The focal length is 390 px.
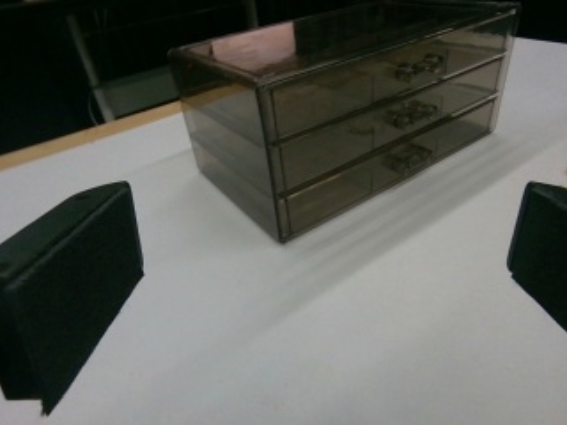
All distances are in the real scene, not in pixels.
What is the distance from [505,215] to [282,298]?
16.2 centimetres

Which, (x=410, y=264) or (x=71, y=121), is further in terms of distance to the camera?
(x=71, y=121)

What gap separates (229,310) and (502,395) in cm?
13.8

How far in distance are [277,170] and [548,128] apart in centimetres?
28.0

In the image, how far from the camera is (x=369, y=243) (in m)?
0.248

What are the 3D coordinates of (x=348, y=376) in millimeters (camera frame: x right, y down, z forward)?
(30, 76, 176)

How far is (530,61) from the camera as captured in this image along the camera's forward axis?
503mm

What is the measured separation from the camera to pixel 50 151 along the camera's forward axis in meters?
0.441

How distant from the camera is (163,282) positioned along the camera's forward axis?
24.2 cm

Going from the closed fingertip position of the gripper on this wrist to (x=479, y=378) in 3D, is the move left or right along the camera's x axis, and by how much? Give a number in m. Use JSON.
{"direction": "right", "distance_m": 0.073}

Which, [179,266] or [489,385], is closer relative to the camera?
[489,385]

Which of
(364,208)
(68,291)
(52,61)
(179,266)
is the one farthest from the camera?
(52,61)

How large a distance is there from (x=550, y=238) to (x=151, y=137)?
41.9 centimetres

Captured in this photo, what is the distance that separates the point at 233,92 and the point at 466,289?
0.173 metres

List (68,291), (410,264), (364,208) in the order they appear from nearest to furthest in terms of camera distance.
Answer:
(68,291) < (410,264) < (364,208)

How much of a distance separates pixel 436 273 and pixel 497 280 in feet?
0.105

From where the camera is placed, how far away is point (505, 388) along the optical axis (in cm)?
16.2

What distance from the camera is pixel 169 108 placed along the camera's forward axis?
0.512m

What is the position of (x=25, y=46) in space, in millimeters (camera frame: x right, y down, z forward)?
(-999, -643, 1519)

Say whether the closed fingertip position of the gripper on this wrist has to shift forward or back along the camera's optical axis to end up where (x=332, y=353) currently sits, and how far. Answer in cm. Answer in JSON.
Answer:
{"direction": "forward", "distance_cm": 7.5}

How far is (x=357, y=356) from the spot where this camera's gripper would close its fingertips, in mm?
101

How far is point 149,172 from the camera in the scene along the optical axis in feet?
1.192

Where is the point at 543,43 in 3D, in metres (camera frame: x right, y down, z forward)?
(0.393, -0.256, 0.563)

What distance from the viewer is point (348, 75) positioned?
0.736 feet

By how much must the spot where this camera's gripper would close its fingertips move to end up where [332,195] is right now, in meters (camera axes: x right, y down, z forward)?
(0.019, -0.013, 0.149)

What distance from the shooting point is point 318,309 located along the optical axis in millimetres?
210

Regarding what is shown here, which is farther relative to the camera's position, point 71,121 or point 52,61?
point 71,121
